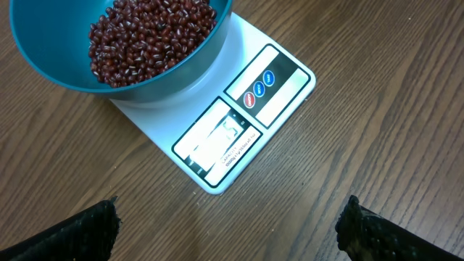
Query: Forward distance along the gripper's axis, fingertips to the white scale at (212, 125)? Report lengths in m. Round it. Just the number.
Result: 0.13
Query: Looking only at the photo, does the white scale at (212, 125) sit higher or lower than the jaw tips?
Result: higher
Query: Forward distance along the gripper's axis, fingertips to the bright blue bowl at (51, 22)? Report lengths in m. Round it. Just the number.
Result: 0.14
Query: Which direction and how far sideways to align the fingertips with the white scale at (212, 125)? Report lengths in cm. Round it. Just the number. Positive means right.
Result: -2
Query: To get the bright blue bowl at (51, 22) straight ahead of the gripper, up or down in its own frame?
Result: up
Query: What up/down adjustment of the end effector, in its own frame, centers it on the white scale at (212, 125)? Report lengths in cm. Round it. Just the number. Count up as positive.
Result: -2
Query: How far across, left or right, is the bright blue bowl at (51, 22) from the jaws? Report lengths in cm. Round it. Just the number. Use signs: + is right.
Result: -15
